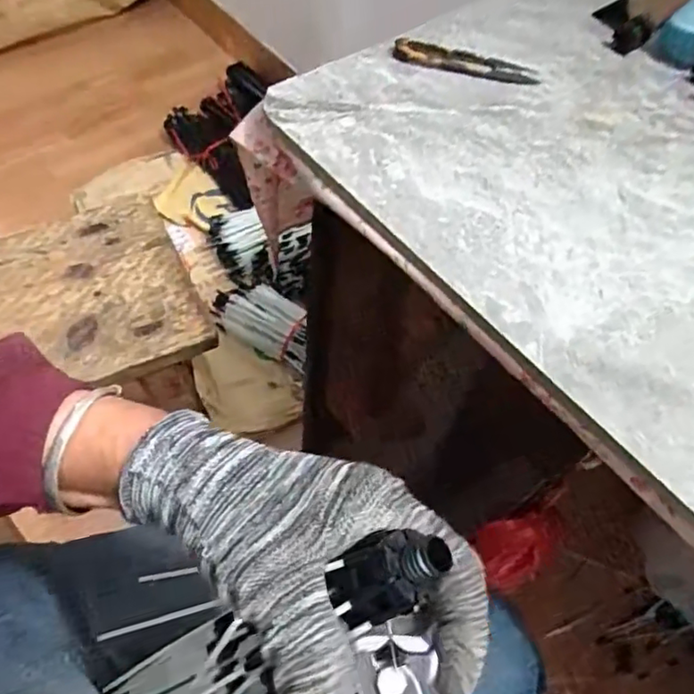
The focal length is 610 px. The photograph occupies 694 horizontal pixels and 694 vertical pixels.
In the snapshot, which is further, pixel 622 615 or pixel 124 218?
pixel 622 615

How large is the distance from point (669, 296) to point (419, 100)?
234 mm

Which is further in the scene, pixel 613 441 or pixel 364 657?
pixel 613 441

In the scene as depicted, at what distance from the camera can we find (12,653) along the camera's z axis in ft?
1.097

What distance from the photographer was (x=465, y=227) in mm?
405

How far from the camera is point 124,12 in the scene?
2.020m

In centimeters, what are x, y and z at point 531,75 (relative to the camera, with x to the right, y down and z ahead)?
(15.2, -22.5, 50.1)

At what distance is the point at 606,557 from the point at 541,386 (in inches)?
34.79

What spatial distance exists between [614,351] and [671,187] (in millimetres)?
166

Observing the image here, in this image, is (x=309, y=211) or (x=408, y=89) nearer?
(x=408, y=89)

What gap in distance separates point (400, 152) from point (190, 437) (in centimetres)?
28.3

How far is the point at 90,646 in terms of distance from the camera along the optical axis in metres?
0.369

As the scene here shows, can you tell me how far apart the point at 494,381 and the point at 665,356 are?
0.383 meters

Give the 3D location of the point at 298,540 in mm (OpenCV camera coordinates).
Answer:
(-17, 68, 214)

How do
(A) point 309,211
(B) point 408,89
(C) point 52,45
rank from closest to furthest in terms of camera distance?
1. (B) point 408,89
2. (A) point 309,211
3. (C) point 52,45

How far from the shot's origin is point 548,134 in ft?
1.517

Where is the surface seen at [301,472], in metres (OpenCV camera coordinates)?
(-0.018, 0.048, 0.231)

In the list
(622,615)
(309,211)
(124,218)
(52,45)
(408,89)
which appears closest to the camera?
(408,89)

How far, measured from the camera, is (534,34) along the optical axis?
0.544 meters

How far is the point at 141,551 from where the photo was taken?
43.9 cm

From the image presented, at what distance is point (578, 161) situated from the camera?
0.446 metres

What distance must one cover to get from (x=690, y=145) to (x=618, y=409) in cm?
26.1

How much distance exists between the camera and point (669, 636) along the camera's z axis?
101.5 cm
